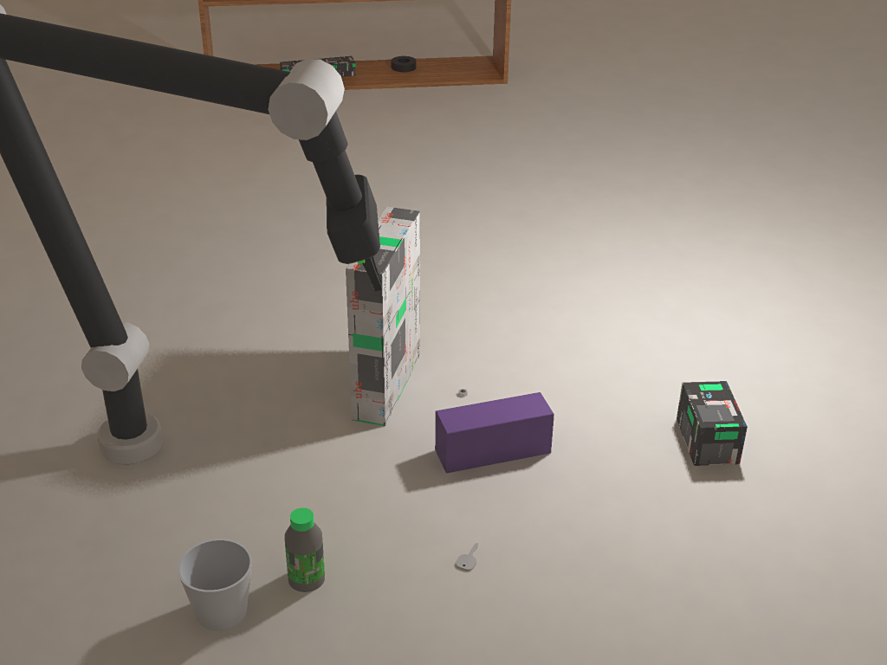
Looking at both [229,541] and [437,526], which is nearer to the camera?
[229,541]

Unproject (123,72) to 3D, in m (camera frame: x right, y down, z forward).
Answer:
(-0.377, -0.306, 1.374)

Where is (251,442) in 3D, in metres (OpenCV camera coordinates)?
(-0.292, 0.168, 1.778)

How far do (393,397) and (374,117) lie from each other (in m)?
1.143

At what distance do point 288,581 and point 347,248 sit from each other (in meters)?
0.454

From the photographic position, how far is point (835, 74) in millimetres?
3055

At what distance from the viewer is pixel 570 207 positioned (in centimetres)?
242.4

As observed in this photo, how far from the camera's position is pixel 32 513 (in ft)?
5.394

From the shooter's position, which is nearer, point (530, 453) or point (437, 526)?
point (437, 526)

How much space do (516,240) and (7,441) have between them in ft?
3.371

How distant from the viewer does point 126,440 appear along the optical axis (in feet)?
5.659

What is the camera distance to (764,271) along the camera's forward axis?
7.276 ft

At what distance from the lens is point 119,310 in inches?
81.90

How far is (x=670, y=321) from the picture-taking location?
2070mm

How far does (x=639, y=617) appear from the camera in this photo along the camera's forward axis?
1.495m

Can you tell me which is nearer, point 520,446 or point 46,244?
point 46,244

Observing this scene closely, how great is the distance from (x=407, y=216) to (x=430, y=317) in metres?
0.312

